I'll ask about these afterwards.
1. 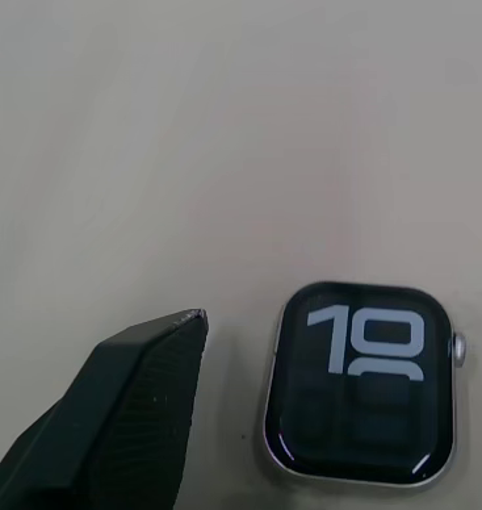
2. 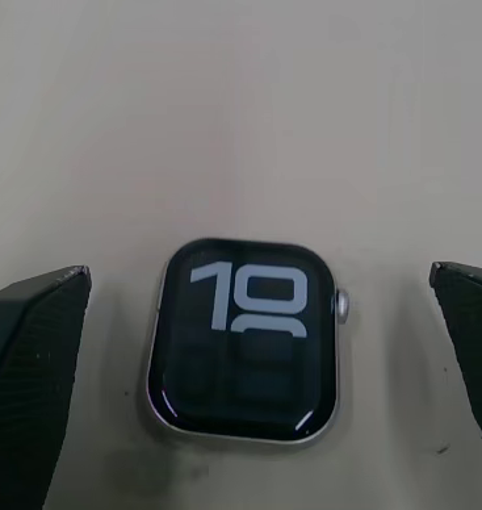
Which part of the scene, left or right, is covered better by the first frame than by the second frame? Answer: left
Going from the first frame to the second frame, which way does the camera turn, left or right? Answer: right
